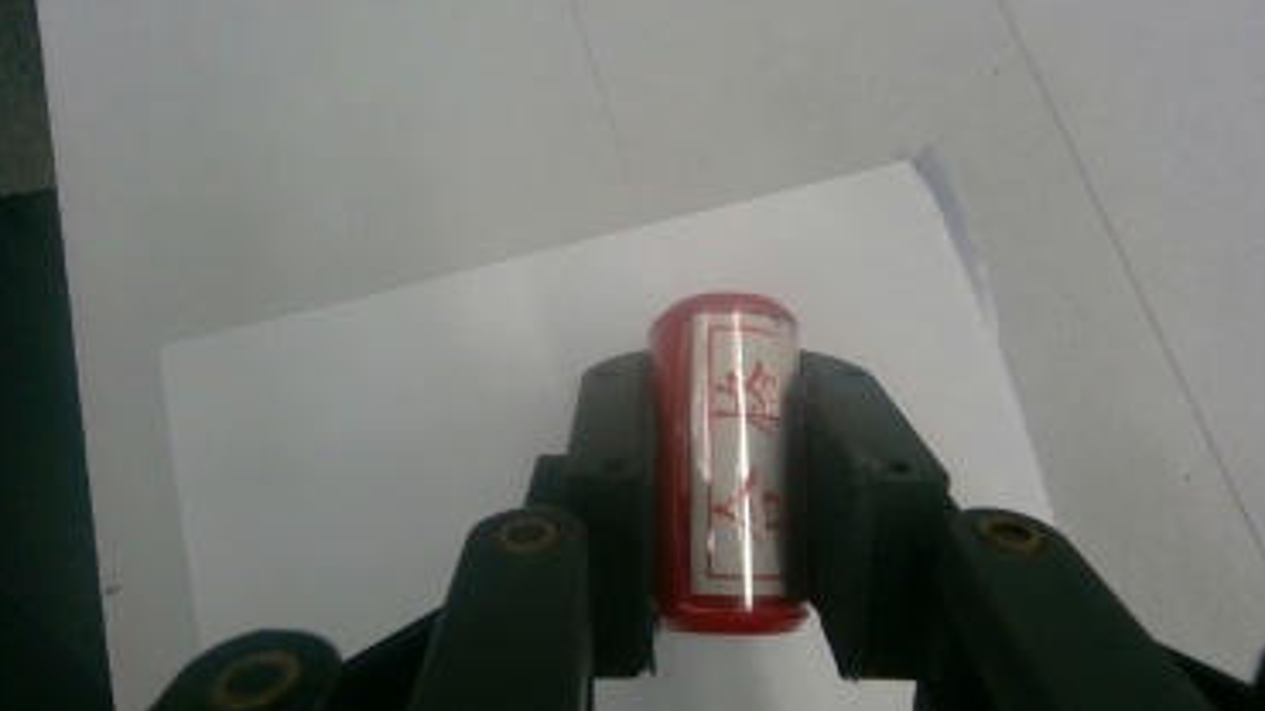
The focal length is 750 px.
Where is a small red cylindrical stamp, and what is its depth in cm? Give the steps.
Pixel: (723, 333)
Opposite edges: (723, 295), (732, 630)
Size in pixels = sqrt((732 - 723)^2 + (630 - 295)^2) = 335 px
True size: about 4.3 cm
Depth = focal length * true size / size in pixels = 750 * 4.3 / 335 = 9.6 cm
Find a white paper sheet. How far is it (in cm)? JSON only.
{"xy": [367, 415], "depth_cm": 13.3}
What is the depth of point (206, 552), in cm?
12.6
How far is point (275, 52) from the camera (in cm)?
15.0
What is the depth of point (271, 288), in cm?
13.8
